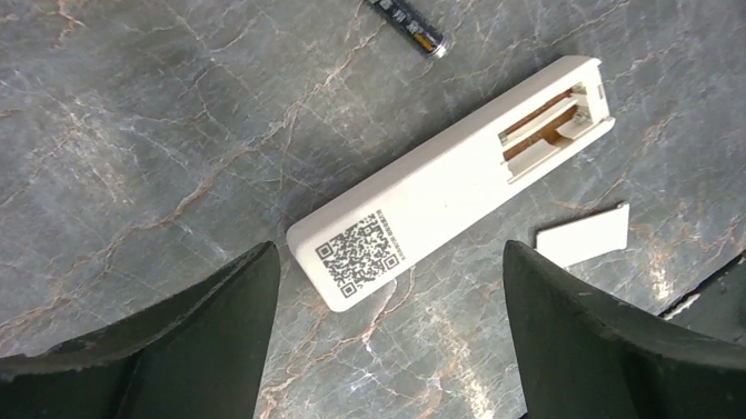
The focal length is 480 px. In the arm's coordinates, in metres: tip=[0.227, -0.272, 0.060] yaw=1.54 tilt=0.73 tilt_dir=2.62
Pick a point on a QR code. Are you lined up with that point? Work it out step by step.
QR code: at (359, 253)
Where the gripper would land if it went straight down: (357, 224)
Offset right in the picture: about 0.000 m
Offset up in the picture: about -0.012 m
Picture right, in the arm's axes = (cos(yaw), sin(yaw)) = (cos(1.54), sin(1.54)) = (0.031, 1.000)
Picture up, in the arm's axes = (-sin(yaw), cos(yaw)) = (-1.000, 0.031)
Move = offset right * picture right + offset up * picture up = 0.000 * (0.031, 1.000) + (-0.012) * (-1.000, 0.031) = (0.012, 0.000) m
New position = tip + move = (0.227, -0.272) + (0.012, 0.000) = (0.239, -0.272) m
Distance to move = sqrt(0.012^2 + 0.000^2) = 0.012 m
Lined up (within 0.02 m)? 0.012 < 0.02, so yes
